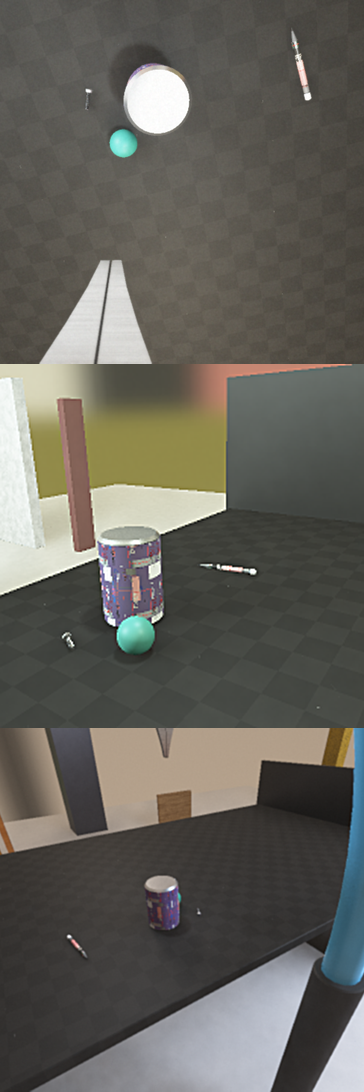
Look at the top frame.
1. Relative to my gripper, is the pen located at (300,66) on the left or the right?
right
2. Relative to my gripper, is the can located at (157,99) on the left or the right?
right
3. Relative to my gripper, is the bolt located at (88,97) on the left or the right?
left
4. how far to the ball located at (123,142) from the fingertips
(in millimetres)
312
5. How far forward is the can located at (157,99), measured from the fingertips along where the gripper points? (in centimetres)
24
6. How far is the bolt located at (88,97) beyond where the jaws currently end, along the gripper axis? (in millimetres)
341
